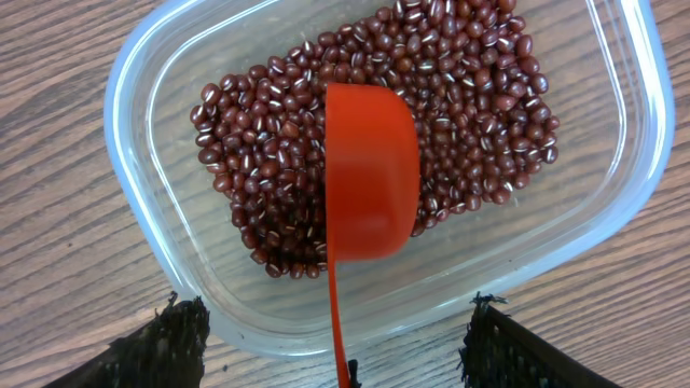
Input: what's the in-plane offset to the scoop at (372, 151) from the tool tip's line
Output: right: 0.009 m, up: 0.040 m
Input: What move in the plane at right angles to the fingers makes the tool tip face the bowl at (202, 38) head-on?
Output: left: 0.067 m, up: 0.069 m
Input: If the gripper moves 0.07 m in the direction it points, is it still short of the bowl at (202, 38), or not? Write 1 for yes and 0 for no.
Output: 1
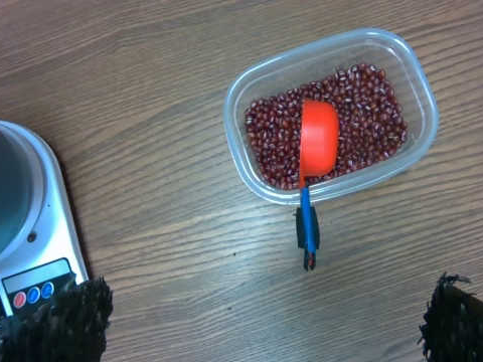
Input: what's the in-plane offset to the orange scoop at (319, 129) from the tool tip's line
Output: right: 0.034 m, up: 0.002 m
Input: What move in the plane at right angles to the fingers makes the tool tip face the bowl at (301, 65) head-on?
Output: right: 0.022 m, up: 0.044 m
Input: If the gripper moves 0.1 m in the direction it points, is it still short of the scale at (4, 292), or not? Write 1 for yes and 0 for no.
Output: 1
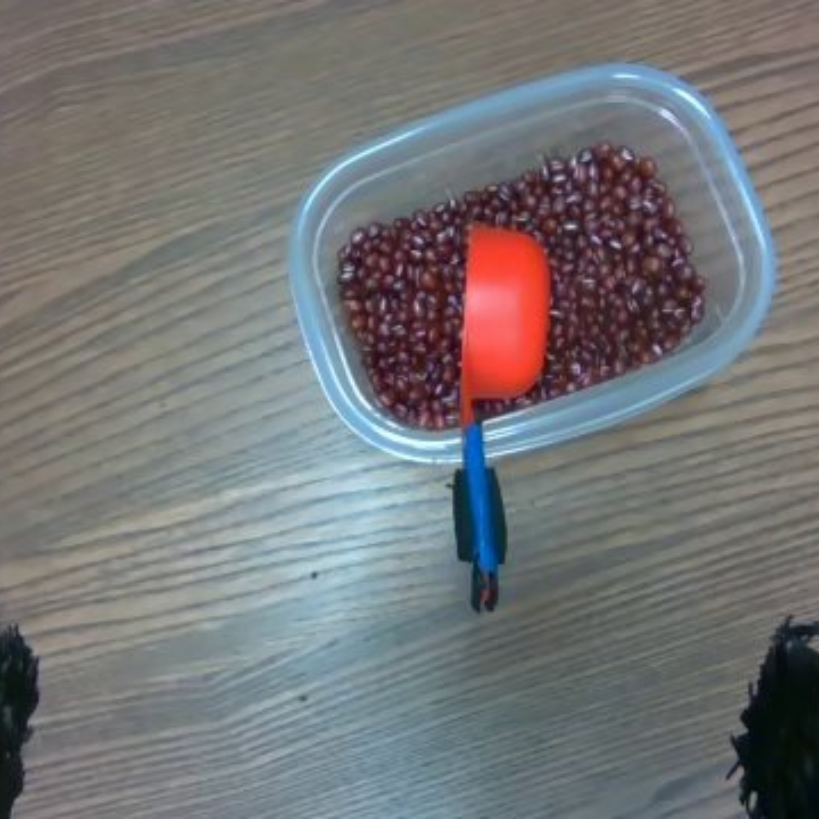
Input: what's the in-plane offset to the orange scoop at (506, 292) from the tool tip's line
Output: right: 0.034 m, up: 0.002 m
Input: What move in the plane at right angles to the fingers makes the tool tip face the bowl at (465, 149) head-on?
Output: right: 0.022 m, up: 0.044 m
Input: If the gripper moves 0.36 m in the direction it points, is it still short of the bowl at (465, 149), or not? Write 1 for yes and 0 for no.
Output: 0
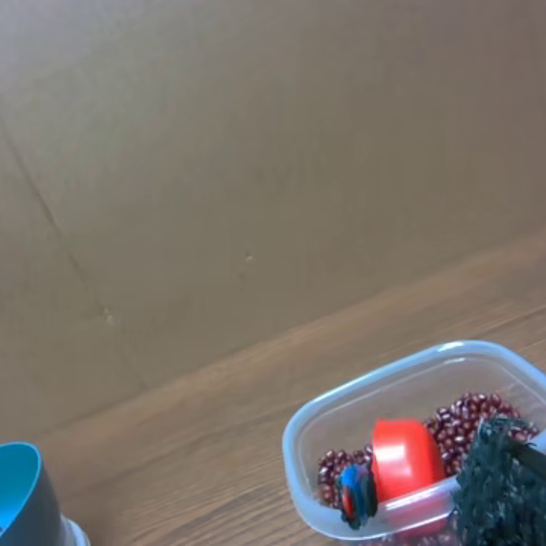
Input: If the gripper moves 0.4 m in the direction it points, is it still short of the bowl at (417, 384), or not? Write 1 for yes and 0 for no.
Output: 0
